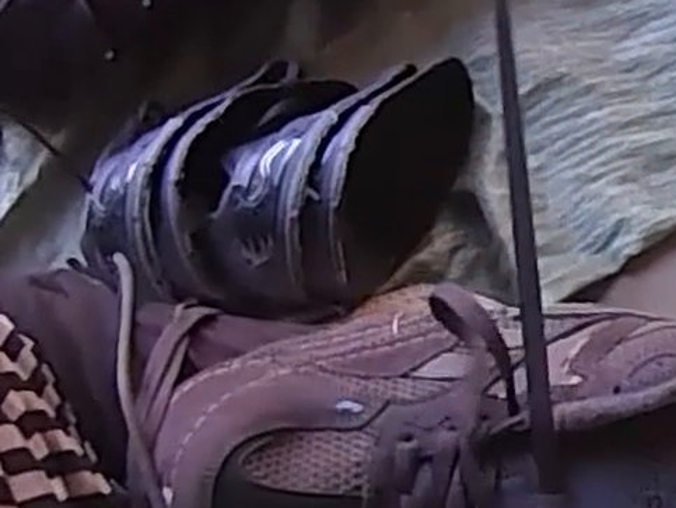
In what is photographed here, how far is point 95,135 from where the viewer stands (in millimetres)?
846

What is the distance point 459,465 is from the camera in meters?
0.349

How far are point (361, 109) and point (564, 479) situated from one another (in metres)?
0.437

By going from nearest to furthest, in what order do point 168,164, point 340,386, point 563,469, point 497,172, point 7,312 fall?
point 563,469 < point 340,386 < point 7,312 < point 168,164 < point 497,172

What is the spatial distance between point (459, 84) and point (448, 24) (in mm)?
129

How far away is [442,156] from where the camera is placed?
82.6cm

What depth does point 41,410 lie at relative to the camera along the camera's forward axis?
0.397m

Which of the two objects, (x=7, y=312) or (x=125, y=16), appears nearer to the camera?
(x=7, y=312)

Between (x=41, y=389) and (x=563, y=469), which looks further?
(x=41, y=389)

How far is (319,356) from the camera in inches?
15.85

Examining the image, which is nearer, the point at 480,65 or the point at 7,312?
the point at 7,312

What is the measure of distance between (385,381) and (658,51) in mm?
616

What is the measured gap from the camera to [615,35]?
902 millimetres

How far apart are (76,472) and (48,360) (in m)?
0.058

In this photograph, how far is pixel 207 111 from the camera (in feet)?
2.489

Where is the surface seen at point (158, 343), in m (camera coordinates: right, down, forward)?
(-0.075, 0.037, 0.432)

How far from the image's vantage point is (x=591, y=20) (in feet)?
2.982

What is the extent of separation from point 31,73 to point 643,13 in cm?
53.6

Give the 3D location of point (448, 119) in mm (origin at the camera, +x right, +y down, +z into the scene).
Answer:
(91, -111, 827)

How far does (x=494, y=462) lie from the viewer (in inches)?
13.59

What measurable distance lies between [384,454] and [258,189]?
39.4 centimetres

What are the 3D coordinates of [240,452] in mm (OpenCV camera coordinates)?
(-34, 69, 360)

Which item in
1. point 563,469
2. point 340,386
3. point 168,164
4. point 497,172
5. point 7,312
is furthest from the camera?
point 497,172
